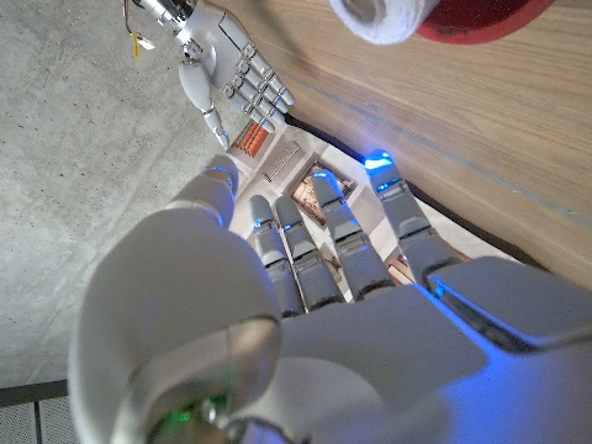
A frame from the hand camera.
the spot at pixel <42, 364> or the spot at pixel <0, 199> nearer camera: The spot at pixel <0, 199>
closer to camera (the spot at pixel <512, 250> vs the spot at pixel <73, 215>): The spot at pixel <512, 250>
Distance (the spot at pixel <0, 199>, the spot at pixel <292, 163>): 0.83 m
